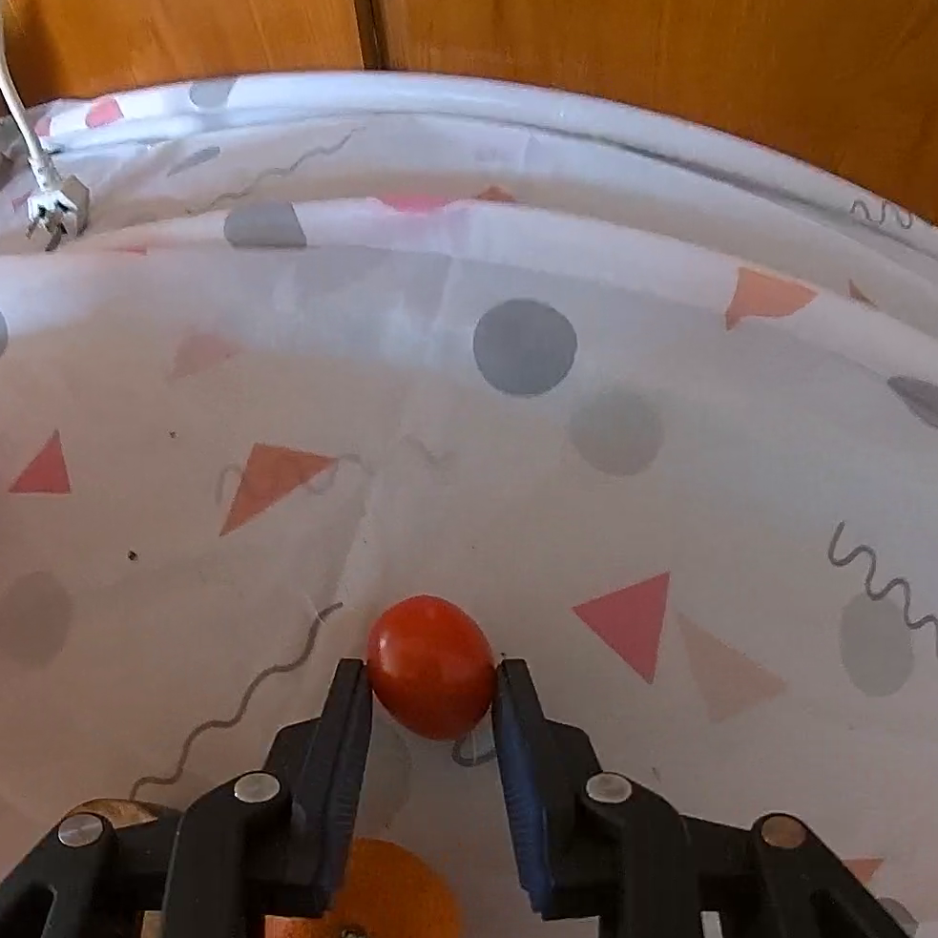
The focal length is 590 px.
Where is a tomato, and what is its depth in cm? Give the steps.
Position in the image: (431, 680)
Endpoints: (406, 729), (466, 613)
Size in the image = √((466 − 406)² + (729 − 613)²) = 131 px
Physical size ≈ 2.7 cm
Distance from the camera = focal length × physical size / size in the image = 590 × 2.7 / 131 = 12.2 cm
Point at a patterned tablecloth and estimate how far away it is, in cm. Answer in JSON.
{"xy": [635, 523], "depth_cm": 14.9}
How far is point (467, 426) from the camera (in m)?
0.164
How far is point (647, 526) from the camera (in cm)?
14.9
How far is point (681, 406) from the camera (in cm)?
15.9
